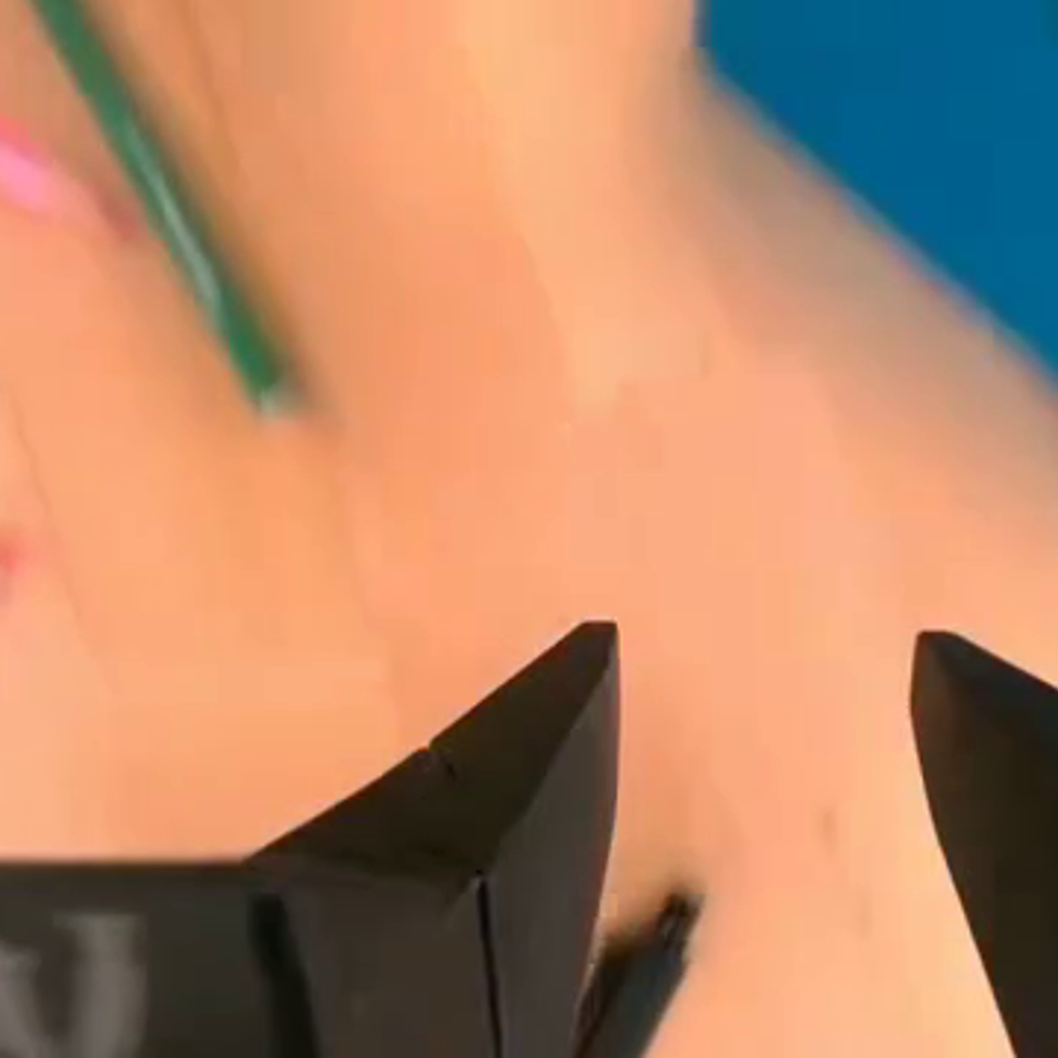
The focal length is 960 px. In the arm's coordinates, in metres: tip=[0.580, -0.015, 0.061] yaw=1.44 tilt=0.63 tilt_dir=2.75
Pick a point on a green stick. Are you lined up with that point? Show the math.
Green stick: pixel (166, 204)
Going straight down, the gripper lands at: (658, 718)
Gap right in the image ≈ -0.088 m
Gap up in the image ≈ 0.084 m
Image right, in the arm's axes = (cos(yaw), sin(yaw)) = (cos(1.44), sin(1.44)) = (0.130, 0.991)
Image up, in the arm's axes = (-sin(yaw), cos(yaw)) = (-0.991, 0.130)
Move = gap right × image right + gap up × image up = -0.088 × (0.130, 0.991) + 0.084 × (-0.991, 0.130) = (-0.095, -0.076) m
Goal = tip + move = (0.580, -0.015) + (-0.095, -0.076) = (0.485, -0.091) m
Length of the move = √((-0.095)² + (-0.076)²) = 0.122 m
Lined up (within 0.02 m)? 0.122 ≥ 0.02, so no
